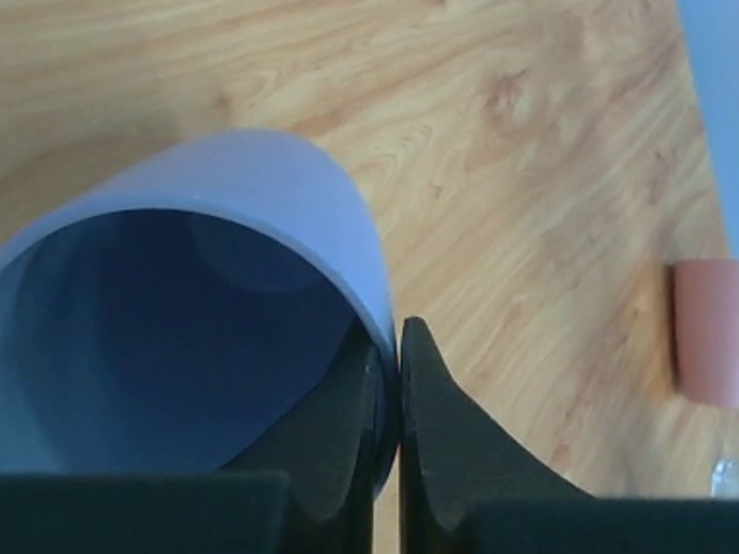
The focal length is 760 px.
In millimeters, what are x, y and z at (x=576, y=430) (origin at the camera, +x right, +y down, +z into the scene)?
(119, 88, 437)

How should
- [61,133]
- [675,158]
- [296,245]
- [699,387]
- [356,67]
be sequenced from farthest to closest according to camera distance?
[675,158]
[699,387]
[356,67]
[61,133]
[296,245]

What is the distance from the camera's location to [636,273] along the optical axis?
528 millimetres

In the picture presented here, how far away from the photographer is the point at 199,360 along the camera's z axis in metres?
0.199

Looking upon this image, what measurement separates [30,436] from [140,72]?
11.6cm

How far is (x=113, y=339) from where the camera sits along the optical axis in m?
0.185

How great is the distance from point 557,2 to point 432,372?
403 millimetres

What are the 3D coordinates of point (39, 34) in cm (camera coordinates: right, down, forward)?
(-8.7, -6.4, 19.8)

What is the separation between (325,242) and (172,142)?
4.66 inches

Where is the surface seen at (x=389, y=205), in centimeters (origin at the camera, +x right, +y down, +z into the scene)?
(0.9, -3.0, 31.3)

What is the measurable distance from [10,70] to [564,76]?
1.135 ft

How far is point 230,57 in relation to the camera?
0.249 m

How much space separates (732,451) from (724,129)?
12.25 inches

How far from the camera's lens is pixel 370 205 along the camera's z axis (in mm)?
303

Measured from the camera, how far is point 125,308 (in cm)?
19.3

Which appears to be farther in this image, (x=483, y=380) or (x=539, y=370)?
(x=539, y=370)

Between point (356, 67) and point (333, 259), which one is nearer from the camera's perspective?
point (333, 259)

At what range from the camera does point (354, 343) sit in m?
0.129

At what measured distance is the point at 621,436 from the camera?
0.489m

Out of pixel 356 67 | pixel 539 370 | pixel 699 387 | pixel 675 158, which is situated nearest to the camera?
pixel 356 67

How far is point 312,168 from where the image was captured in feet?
0.591

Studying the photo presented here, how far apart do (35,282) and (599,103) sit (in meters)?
0.424

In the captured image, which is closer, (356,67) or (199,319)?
(199,319)
